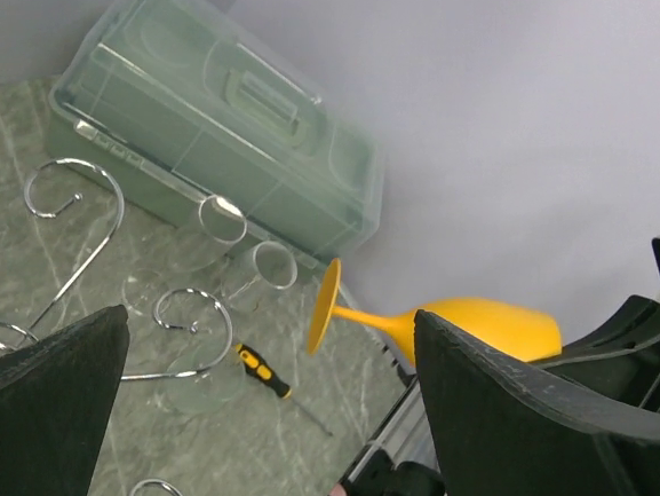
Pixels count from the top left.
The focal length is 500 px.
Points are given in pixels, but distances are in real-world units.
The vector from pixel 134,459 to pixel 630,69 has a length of 71 centimetres.
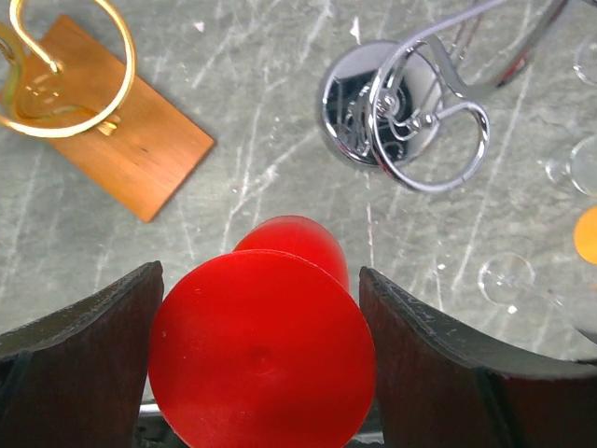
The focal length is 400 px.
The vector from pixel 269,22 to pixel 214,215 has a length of 23 centimetres.
